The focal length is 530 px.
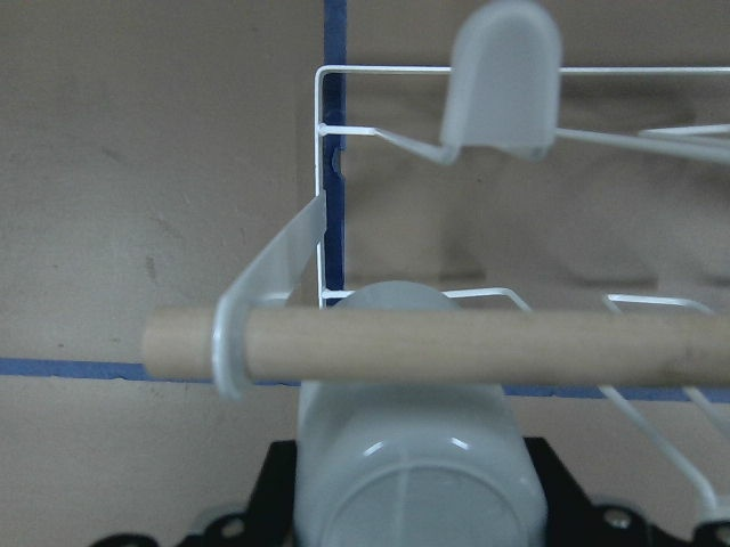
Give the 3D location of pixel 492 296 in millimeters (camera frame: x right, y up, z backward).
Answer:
(62, -12, -264)

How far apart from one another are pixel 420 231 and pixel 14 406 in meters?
0.241

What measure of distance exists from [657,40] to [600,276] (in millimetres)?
108

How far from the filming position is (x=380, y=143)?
246 mm

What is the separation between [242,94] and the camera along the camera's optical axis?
9.60 inches

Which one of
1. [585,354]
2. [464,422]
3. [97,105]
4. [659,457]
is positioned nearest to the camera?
[585,354]

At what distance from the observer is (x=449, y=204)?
0.829 ft

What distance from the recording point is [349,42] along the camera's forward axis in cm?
23.6

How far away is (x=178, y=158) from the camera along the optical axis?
0.252 meters

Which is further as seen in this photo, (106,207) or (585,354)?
(106,207)

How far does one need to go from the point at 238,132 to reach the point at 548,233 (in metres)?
0.154

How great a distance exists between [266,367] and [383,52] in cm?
18.9

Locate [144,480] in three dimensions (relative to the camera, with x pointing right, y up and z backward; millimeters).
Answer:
(-126, -117, -299)

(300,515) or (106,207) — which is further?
(106,207)

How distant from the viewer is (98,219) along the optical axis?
0.858 ft

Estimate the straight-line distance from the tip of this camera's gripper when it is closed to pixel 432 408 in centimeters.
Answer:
5.2

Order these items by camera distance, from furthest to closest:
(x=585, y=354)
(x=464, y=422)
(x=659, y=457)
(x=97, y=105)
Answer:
(x=659, y=457)
(x=97, y=105)
(x=464, y=422)
(x=585, y=354)

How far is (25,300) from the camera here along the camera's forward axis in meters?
0.274

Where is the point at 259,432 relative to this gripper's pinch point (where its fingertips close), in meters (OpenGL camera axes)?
(-0.070, -0.029, -0.129)

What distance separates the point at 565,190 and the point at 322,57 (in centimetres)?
12.8

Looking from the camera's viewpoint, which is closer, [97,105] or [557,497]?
[557,497]

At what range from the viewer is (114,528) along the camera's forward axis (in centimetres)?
30.9

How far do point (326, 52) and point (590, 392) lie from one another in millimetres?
213

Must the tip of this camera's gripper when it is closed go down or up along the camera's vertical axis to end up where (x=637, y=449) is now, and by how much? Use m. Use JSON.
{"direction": "down", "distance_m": 0.037}

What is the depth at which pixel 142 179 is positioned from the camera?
0.839 feet

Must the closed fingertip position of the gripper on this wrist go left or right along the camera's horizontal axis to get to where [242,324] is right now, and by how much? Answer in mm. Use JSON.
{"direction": "left", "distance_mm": 33}

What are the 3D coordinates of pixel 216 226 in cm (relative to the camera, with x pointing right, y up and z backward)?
(-7.4, 2.3, -26.0)
